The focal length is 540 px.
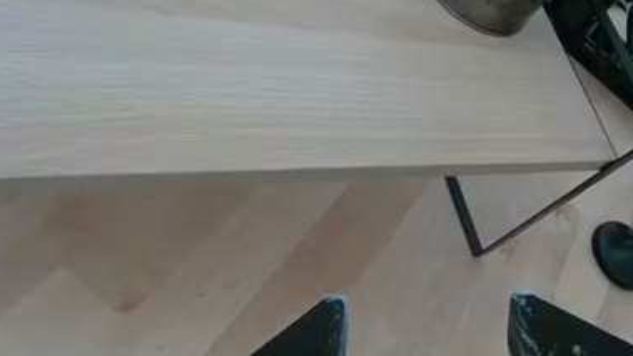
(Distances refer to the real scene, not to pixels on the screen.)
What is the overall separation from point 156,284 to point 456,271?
21.7 centimetres

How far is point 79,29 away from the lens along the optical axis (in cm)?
22.2

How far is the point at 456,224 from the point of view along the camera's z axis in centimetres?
42.8

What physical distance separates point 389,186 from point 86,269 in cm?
22.1

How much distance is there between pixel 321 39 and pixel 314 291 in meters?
0.168

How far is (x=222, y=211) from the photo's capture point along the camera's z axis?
1.197 feet

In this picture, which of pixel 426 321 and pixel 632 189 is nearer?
pixel 426 321

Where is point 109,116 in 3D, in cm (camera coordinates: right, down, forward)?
(-7.5, -2.2, 20.7)

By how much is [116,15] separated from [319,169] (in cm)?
10.2

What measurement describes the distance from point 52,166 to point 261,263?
18.2cm

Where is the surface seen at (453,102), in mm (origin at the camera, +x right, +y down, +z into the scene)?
(71, -39, 277)

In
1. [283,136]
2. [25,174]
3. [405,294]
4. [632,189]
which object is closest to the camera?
[25,174]

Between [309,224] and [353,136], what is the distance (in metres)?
0.150

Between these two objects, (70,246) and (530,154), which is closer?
(530,154)

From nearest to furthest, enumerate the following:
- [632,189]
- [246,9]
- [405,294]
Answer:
[246,9], [405,294], [632,189]

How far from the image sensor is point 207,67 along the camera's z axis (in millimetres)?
234

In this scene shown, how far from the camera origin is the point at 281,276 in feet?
1.163

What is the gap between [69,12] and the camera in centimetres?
22.4

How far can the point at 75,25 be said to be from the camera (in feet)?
0.728

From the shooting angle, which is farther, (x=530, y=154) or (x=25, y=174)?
(x=530, y=154)

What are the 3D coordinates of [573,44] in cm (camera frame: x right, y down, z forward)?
(29.7, -15.4, 60.8)

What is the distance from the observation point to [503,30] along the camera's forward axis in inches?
12.50

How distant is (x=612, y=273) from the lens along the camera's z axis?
0.453 metres
